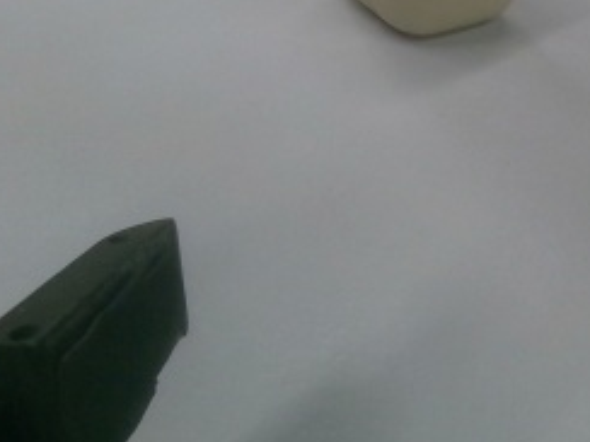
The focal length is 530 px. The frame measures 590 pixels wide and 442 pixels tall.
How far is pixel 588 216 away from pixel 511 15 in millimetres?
155

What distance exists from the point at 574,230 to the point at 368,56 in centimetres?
13.1

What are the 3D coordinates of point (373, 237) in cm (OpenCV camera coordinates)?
(2.8, 0.6, 18.2)

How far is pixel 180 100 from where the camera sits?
23.2cm

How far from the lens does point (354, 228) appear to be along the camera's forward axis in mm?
186

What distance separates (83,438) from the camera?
0.221 ft

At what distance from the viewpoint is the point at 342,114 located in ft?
0.743

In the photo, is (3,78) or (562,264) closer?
(562,264)

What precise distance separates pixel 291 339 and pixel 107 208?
82 millimetres

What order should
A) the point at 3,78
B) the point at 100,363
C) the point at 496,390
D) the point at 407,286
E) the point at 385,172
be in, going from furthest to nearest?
the point at 3,78 > the point at 385,172 > the point at 407,286 > the point at 496,390 > the point at 100,363

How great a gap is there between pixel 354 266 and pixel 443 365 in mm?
43

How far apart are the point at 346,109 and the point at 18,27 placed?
166 mm

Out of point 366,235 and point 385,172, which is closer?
point 366,235

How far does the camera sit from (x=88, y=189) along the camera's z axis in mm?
199

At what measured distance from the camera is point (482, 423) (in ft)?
0.459

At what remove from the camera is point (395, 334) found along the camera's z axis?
158 mm

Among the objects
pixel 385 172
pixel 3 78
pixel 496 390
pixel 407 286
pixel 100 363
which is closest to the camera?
pixel 100 363

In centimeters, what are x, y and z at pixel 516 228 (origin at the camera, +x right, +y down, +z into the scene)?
(8.2, 0.3, 18.4)

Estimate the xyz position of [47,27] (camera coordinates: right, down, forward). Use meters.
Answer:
(-0.119, -0.094, 0.270)

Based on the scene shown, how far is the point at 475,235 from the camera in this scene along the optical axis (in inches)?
7.18

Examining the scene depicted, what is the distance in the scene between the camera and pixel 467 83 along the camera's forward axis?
24.3cm

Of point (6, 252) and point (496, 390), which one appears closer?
point (496, 390)

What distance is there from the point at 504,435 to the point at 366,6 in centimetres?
22.2
